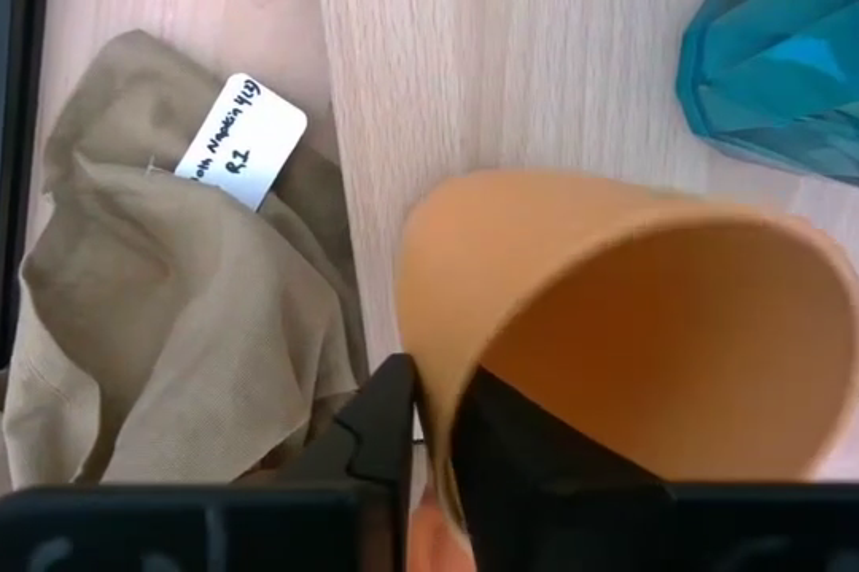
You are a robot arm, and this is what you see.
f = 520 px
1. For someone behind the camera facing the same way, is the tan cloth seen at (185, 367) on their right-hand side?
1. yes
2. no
2
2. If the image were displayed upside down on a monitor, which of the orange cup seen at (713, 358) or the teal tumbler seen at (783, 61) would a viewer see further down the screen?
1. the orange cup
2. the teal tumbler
2
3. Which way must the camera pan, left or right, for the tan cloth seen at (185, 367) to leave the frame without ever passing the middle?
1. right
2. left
1
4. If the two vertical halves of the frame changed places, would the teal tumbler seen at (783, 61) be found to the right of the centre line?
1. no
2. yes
1
